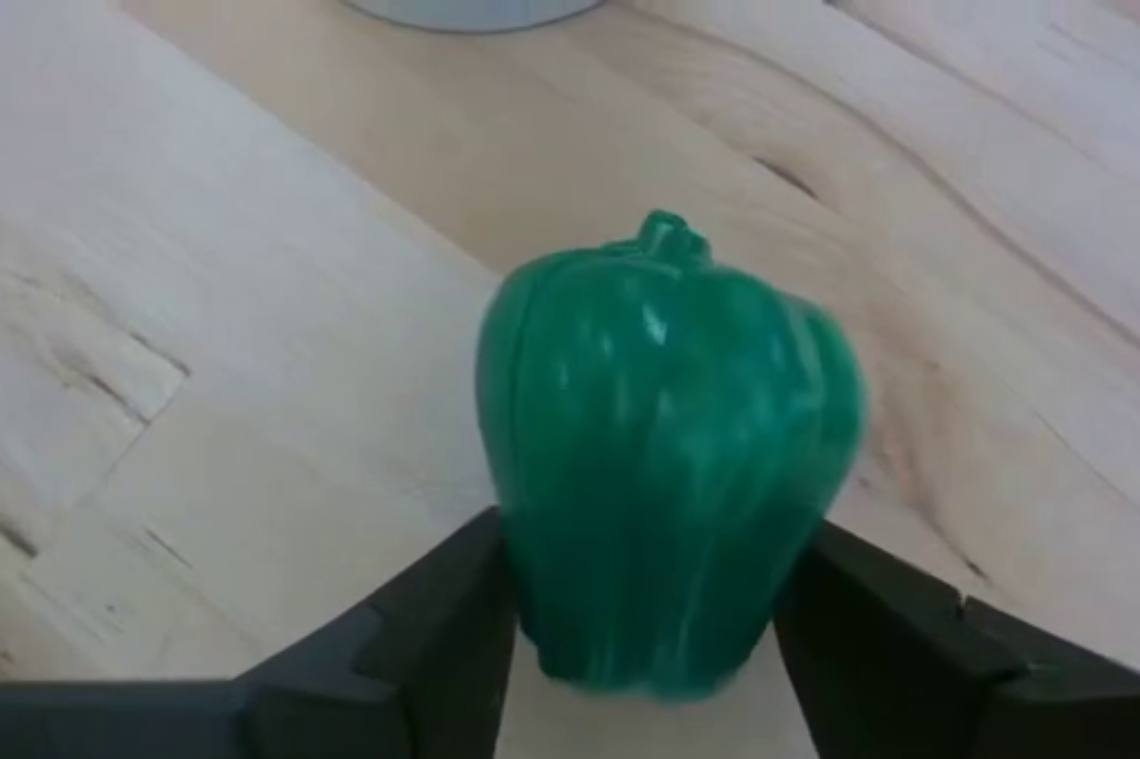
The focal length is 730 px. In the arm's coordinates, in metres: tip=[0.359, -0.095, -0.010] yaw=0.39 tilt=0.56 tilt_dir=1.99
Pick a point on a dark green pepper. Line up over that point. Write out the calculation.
Dark green pepper: pixel (659, 478)
Going straight down, the gripper lands at: (645, 531)
Gap right in the image ≈ -0.002 m
Gap up in the image ≈ 0.004 m
Image right, in the arm's axes = (cos(yaw), sin(yaw)) = (cos(0.39), sin(0.39)) = (0.925, 0.380)
Image up, in the arm's axes = (-sin(yaw), cos(yaw)) = (-0.380, 0.925)
Move = gap right * image right + gap up * image up = -0.002 * (0.925, 0.380) + 0.004 * (-0.380, 0.925) = (-0.003, 0.003) m
Goal = tip + move = (0.359, -0.095) + (-0.003, 0.003) = (0.356, -0.092) m
Distance to move = sqrt((-0.003)^2 + 0.003^2) = 0.004 m
Lined up before moving (within 0.02 m)? 0.004 < 0.02, so yes
